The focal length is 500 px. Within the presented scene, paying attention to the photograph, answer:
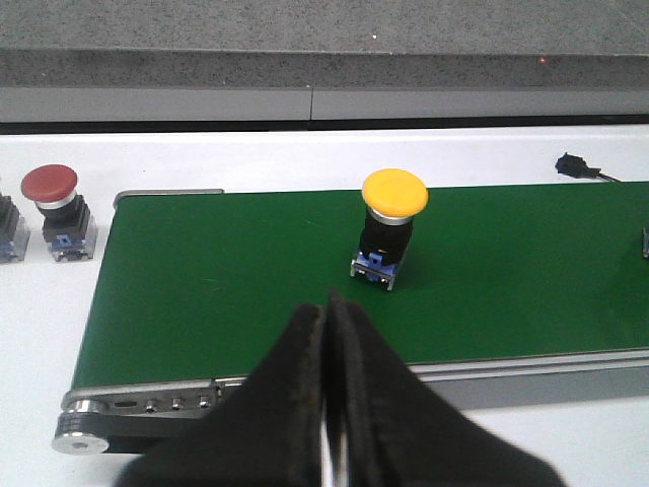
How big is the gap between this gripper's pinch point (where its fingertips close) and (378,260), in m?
0.199

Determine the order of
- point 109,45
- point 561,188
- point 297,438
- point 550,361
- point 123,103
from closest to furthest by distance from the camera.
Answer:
point 297,438 → point 550,361 → point 561,188 → point 109,45 → point 123,103

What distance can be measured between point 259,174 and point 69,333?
222mm

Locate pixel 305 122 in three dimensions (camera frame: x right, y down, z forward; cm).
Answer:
(-2.2, -11.3, 56.0)

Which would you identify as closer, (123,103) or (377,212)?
(377,212)

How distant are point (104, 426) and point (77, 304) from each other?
0.148m

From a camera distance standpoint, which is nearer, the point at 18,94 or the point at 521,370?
the point at 521,370

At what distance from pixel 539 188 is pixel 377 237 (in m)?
0.187

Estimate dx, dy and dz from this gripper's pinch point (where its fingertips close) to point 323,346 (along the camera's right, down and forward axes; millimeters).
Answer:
(0, -10, -22)

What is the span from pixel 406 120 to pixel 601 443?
363mm

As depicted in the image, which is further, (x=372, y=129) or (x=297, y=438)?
(x=372, y=129)

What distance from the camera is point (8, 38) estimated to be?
18.16 inches

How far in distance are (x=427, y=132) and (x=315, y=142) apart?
0.424 feet

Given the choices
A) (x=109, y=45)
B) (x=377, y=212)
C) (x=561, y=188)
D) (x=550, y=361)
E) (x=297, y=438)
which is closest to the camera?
(x=297, y=438)

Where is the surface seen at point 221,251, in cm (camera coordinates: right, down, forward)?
(-7.1, 1.9, 34.4)

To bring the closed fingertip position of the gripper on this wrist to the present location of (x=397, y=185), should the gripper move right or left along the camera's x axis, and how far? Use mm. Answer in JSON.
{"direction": "right", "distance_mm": 42}

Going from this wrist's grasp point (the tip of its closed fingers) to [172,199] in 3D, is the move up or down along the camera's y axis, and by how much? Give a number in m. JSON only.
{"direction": "up", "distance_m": 0.051}

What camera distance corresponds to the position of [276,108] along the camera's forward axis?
53.9 cm

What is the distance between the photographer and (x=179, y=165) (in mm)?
501

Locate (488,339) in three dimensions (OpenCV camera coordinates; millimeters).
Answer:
(101, 72, 311)

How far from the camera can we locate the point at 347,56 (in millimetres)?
492

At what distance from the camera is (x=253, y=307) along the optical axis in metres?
0.314

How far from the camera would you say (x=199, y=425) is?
65 millimetres

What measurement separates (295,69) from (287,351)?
1.458ft

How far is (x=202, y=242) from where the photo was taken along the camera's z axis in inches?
13.69

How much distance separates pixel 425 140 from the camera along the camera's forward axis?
55.8 centimetres

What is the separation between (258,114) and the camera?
21.39 inches
